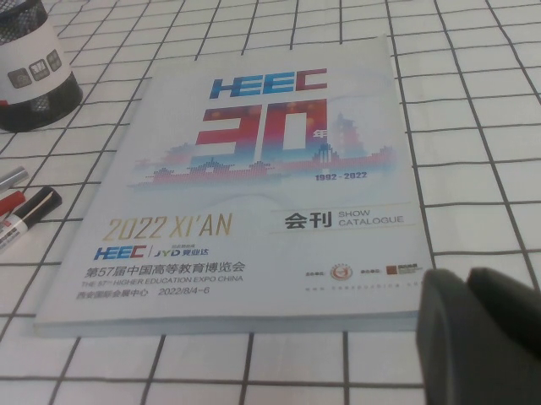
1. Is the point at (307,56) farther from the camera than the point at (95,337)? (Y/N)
Y
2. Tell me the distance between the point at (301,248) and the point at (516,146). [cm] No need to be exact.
17
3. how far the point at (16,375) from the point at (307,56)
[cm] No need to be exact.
36
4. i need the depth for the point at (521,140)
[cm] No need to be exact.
35
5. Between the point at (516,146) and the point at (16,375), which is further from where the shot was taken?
point at (516,146)
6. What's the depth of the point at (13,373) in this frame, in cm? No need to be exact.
28
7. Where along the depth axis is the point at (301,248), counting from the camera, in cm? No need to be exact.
30
